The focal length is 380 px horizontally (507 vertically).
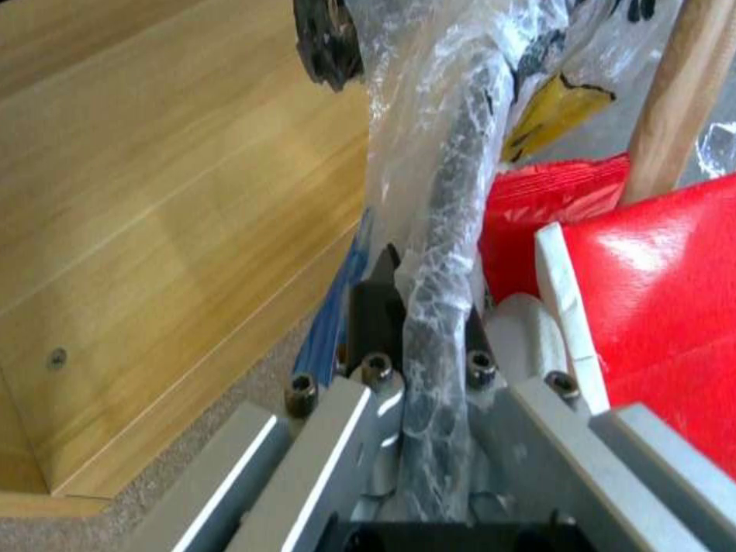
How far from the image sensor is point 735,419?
0.442 ft

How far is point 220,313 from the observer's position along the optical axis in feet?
1.053

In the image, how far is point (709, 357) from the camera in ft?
0.457

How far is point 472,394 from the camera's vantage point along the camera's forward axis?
98 millimetres

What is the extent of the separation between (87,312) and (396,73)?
300 millimetres

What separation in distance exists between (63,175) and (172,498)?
38.1 cm

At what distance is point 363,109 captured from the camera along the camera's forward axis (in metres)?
0.413

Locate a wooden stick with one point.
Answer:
(679, 98)

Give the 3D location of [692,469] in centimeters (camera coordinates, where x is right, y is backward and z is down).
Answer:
(6.0, -6.9, 2.7)

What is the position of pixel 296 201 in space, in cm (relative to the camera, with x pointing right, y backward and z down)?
(-6.9, -36.6, -5.4)

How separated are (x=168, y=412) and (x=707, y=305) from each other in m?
0.356

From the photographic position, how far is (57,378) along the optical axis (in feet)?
0.945

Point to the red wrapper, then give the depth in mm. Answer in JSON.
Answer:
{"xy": [657, 291], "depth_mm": 142}

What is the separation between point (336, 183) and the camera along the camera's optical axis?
0.378m

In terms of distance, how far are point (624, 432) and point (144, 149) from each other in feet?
1.337

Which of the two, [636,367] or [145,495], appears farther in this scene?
[145,495]

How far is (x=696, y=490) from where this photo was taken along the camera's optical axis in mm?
66

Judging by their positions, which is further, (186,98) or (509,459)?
(186,98)

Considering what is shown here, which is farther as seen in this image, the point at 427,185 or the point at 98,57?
the point at 98,57
